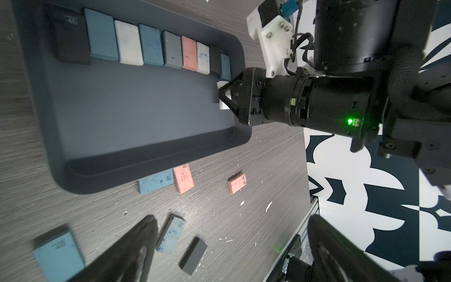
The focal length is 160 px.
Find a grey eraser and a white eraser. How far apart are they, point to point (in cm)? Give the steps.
Grey eraser: at (171, 39), depth ~ 23.0 cm
White eraser: at (127, 32), depth ~ 19.1 cm
Gap in the image plane ~ 4.2 cm
Depth gap = 23.0 - 19.1 = 3.9 cm
Distance = sqrt(gap in the image plane**2 + depth gap**2) = sqrt(4.2**2 + 3.9**2) = 5.7 cm
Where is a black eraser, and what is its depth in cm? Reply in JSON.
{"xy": [68, 21], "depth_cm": 15.7}
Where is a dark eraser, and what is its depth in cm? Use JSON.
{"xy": [215, 52], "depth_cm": 28.7}
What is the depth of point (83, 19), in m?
0.17
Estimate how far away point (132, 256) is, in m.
0.07
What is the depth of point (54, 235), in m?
0.16
